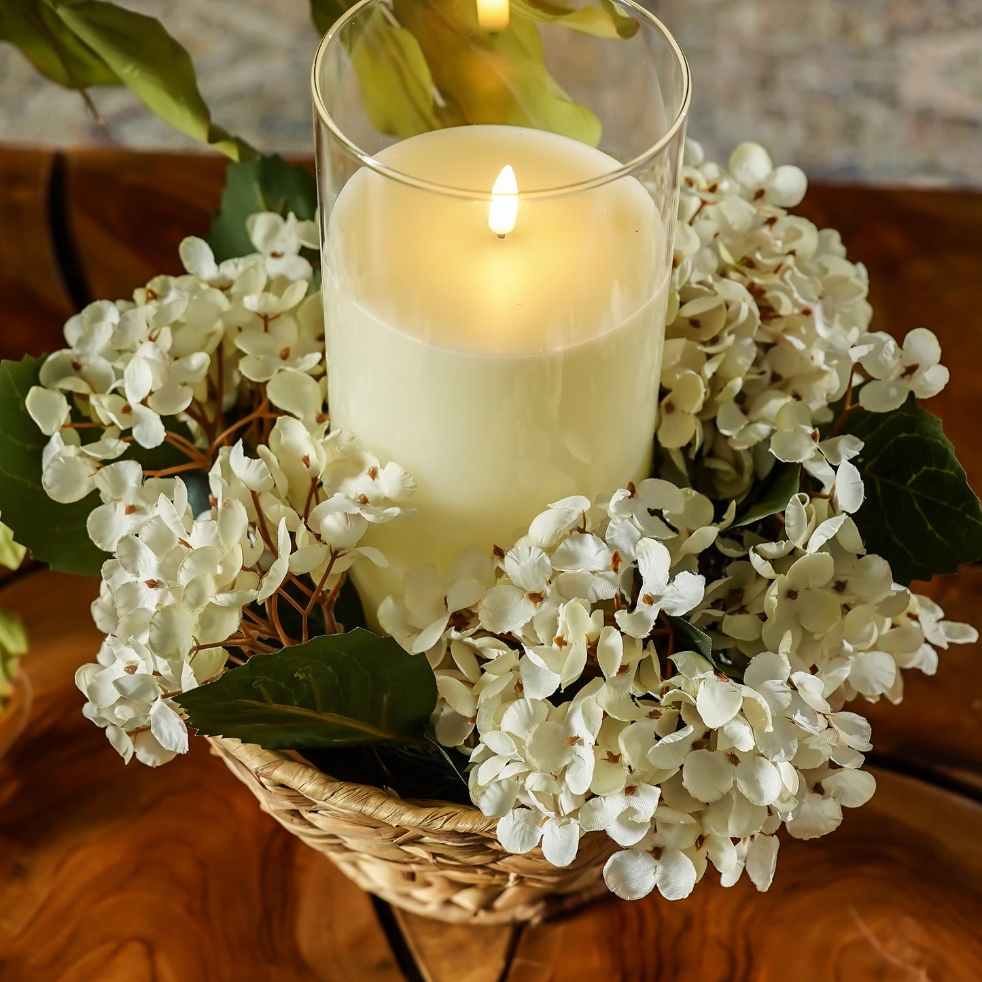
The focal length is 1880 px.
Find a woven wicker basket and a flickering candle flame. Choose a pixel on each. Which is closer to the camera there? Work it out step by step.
Woven wicker basket: at (415, 843), depth ~ 52.0 cm
Flickering candle flame: at (504, 203), depth ~ 47.2 cm
Comparison: 47.2 < 52.0
Closer to the camera: flickering candle flame
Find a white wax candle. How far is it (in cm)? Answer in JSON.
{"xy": [492, 338], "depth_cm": 49.2}
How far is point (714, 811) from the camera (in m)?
0.494
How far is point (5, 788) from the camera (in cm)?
62.5
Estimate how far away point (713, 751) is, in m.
0.489
